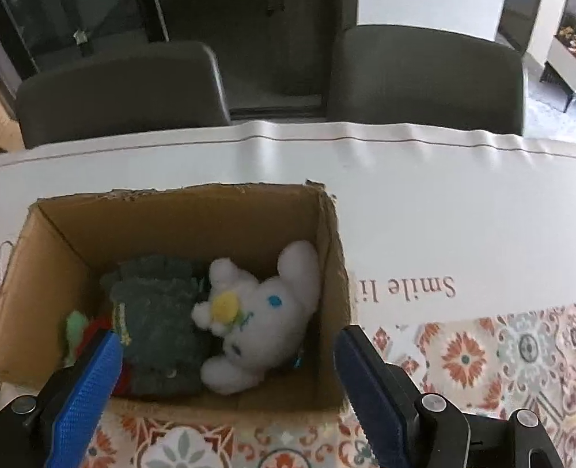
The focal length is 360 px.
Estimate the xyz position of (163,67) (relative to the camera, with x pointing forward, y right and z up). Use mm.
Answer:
(441, -167, 238)

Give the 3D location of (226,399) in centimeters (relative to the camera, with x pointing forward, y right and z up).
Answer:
(28.7, -5.0, -14.7)

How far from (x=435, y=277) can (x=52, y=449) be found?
37.8 cm

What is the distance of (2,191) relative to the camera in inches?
17.32

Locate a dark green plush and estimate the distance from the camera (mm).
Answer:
(152,320), 265 mm

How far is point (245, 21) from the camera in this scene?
2171 millimetres

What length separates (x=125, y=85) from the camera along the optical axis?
17.81 inches

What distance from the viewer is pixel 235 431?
0.925 feet

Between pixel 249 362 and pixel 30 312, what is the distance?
0.590 ft

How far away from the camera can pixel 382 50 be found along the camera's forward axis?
0.477m

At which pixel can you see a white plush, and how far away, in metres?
(261,314), 0.263 metres

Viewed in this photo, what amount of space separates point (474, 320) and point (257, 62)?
1882 mm

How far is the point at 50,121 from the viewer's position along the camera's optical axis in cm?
47.1

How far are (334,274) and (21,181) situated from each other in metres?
0.521

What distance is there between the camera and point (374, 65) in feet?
1.595

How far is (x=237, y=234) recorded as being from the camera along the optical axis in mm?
269

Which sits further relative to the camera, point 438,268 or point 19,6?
point 19,6

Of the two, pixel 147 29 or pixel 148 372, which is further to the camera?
pixel 147 29

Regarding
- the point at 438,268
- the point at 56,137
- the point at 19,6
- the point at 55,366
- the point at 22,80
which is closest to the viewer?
the point at 55,366
